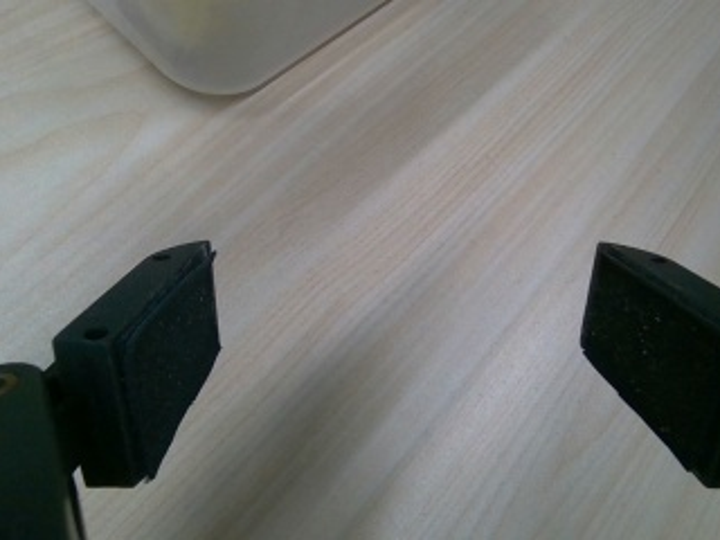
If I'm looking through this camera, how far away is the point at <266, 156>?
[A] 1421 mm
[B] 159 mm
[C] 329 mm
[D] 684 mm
[B] 159 mm
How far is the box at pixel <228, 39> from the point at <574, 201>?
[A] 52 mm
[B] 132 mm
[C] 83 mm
[B] 132 mm
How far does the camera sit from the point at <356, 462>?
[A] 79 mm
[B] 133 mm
[B] 133 mm
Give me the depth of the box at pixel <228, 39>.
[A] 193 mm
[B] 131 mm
[B] 131 mm
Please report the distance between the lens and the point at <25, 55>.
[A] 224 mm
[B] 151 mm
[B] 151 mm
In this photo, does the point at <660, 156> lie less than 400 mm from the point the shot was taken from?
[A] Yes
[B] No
[A] Yes
